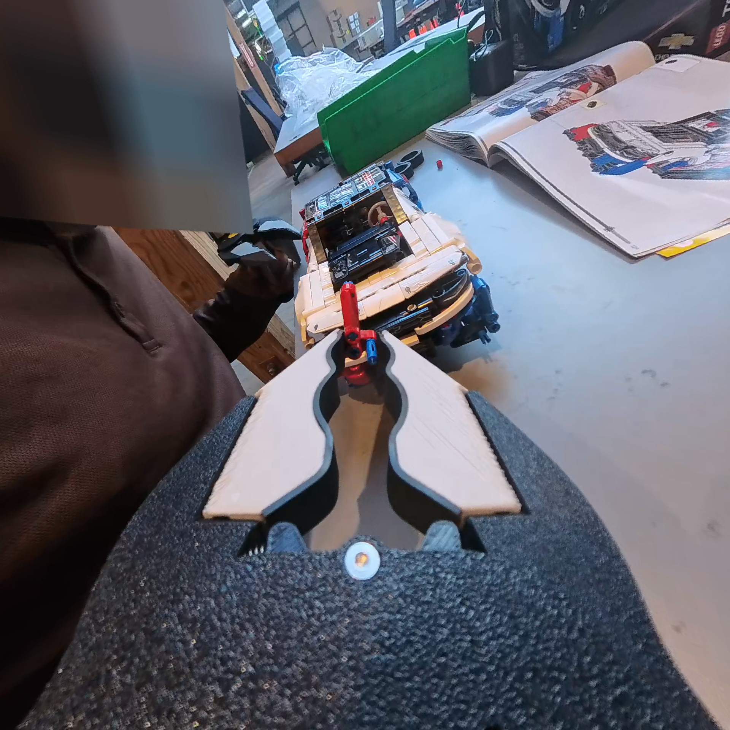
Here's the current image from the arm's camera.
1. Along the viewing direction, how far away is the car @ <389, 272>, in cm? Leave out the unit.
19.1
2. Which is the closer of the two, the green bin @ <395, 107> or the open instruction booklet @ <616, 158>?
open instruction booklet
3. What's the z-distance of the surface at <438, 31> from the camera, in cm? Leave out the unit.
105.6
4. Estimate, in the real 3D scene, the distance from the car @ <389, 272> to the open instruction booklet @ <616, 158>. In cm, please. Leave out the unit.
25.1
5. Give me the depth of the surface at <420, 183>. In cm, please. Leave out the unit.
44.7
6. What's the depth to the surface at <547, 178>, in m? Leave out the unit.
0.278
